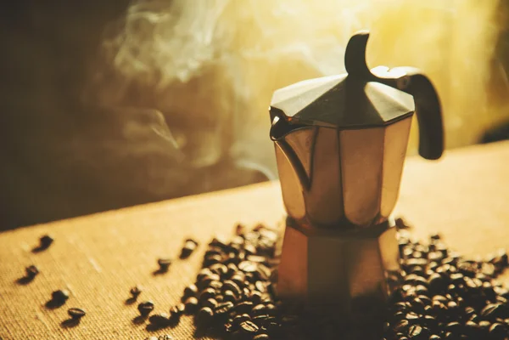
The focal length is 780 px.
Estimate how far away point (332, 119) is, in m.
0.45
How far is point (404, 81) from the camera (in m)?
0.48
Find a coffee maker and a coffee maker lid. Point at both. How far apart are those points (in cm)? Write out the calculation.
Coffee maker: at (346, 174), depth ≈ 46.3 cm
Coffee maker lid: at (342, 103), depth ≈ 45.5 cm
Difference in the image plane ≈ 4.2 cm
Depth difference = 46.3 - 45.5 = 0.8 cm
Total distance = √(difference in the image plane² + depth difference²) = √(4.2² + 0.8²) = 4.3 cm
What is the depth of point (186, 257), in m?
0.58
